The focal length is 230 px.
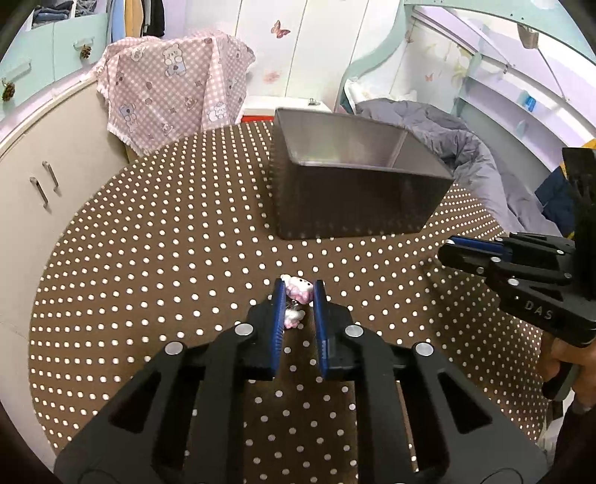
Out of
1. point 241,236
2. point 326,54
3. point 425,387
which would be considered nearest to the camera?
point 425,387

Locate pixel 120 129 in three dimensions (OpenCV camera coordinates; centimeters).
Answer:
(-72.0, -41.0, 65.2)

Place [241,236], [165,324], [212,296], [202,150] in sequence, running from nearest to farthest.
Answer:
1. [165,324]
2. [212,296]
3. [241,236]
4. [202,150]

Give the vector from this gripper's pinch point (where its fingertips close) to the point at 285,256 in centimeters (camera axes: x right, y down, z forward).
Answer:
(-1.0, -1.6, 3.2)

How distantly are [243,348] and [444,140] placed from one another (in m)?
1.239

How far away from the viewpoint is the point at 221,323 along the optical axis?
0.402 feet

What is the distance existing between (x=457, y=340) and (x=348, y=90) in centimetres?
159.7

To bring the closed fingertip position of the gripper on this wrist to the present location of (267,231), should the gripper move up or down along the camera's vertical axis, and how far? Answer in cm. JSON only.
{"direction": "up", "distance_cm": 3.4}

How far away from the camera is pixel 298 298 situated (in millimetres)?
127

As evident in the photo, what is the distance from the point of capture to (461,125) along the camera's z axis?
1.210 meters

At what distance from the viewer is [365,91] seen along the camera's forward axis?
133.6 cm

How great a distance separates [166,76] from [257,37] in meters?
0.834

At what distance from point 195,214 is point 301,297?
11.0 centimetres

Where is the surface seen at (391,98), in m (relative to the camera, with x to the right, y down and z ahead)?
(0.693, -0.992, 1.430)

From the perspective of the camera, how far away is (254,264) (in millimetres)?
154

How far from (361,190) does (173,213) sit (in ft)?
0.483

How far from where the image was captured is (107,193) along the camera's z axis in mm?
172

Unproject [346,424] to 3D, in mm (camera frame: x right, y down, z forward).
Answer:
(26, 107, 91)

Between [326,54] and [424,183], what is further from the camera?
[326,54]

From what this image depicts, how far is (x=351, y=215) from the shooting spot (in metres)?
0.163

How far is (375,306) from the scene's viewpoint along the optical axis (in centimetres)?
14.6

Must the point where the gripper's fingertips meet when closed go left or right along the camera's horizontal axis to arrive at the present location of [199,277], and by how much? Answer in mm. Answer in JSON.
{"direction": "left", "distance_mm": 65}

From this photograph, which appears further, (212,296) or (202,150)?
(202,150)

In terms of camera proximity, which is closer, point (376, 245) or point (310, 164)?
point (310, 164)

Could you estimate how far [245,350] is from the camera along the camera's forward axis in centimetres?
7.0

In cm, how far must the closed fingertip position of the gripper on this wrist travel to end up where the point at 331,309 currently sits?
3.9

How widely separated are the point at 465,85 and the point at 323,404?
2.393 metres
